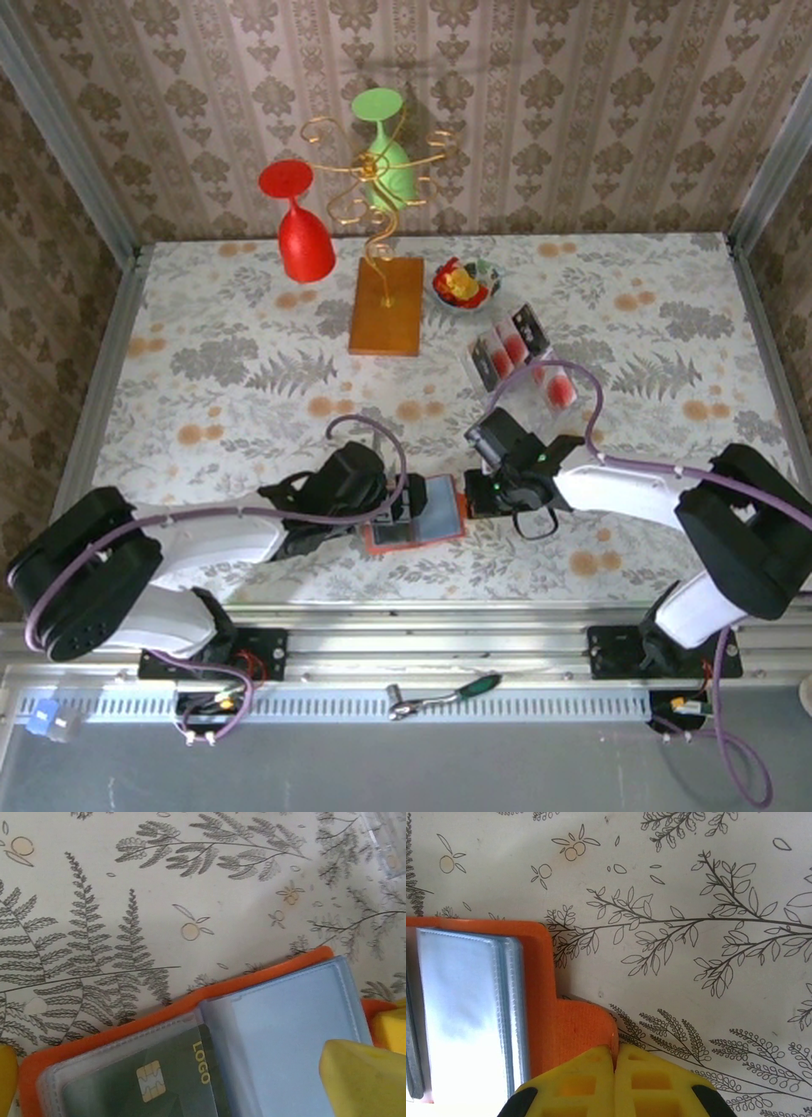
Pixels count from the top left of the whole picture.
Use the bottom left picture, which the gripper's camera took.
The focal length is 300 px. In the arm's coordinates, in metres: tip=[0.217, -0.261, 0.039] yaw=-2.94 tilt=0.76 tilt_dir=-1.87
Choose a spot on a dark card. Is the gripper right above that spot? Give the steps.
Dark card: at (160, 1086)
Spot straight below the gripper: (159, 1054)
Offset right in the picture ≈ 0.000 m
Offset up in the picture ≈ -0.010 m
Picture right, in the arm's axes = (cos(yaw), sin(yaw)) = (cos(-2.94), sin(-2.94)) = (-0.980, -0.200)
Picture up, in the arm's axes = (-sin(yaw), cos(yaw)) = (0.200, -0.980)
Move = offset right × picture right + offset up × picture up = 0.000 × (-0.980, -0.200) + (-0.010) × (0.200, -0.980) = (-0.002, 0.010) m
New position = tip + move = (0.217, -0.261) + (-0.002, 0.010) = (0.215, -0.251) m
Length of the move = √((-0.002)² + 0.010²) = 0.010 m
Lined up (within 0.02 m)? 0.010 < 0.02, so yes
